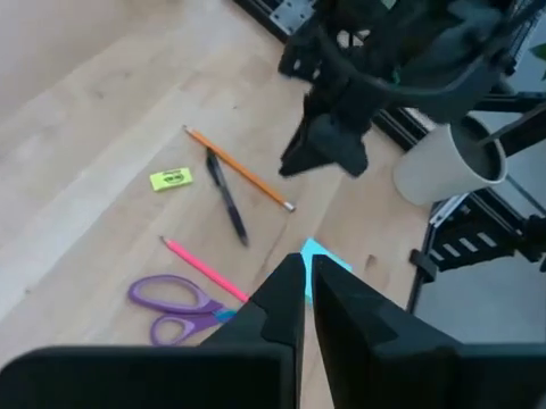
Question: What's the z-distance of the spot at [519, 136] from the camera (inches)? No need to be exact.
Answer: 23

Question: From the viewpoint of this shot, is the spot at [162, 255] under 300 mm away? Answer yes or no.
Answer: No

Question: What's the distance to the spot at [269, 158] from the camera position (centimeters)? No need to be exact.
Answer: 54

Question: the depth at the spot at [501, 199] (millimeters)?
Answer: 768

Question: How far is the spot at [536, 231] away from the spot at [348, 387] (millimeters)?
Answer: 844

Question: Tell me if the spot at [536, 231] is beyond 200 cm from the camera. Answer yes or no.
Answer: No

